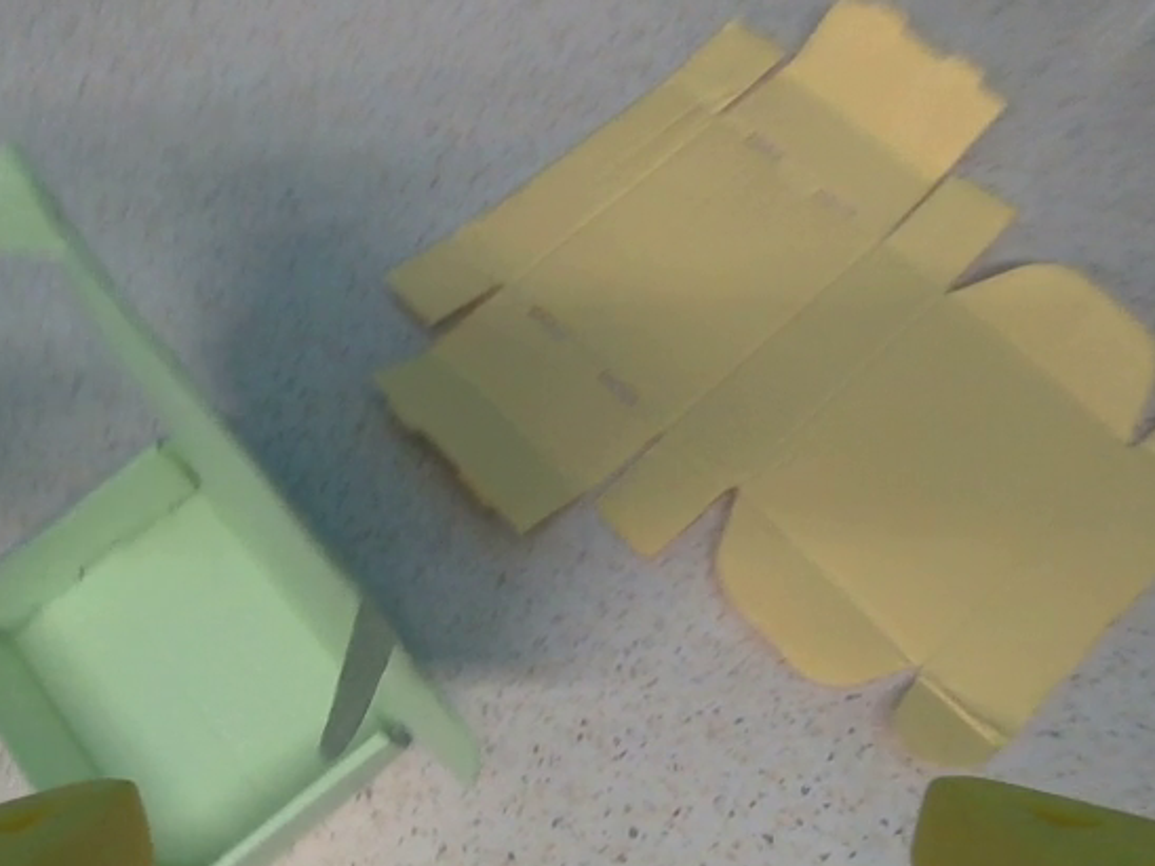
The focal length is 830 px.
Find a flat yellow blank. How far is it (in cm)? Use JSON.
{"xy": [789, 359], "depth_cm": 36.5}
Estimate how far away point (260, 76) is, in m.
0.43
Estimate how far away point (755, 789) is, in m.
0.31
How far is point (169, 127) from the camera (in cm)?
42.2
